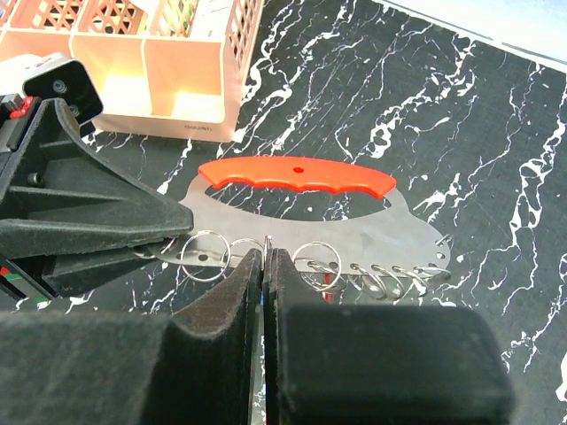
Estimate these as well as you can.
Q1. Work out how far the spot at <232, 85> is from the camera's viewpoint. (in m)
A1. 0.377

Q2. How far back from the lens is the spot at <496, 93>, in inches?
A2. 15.4

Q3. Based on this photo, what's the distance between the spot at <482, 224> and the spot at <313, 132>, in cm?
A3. 20.1

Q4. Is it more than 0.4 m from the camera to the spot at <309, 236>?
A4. No.

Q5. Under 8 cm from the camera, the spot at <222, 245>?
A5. No.

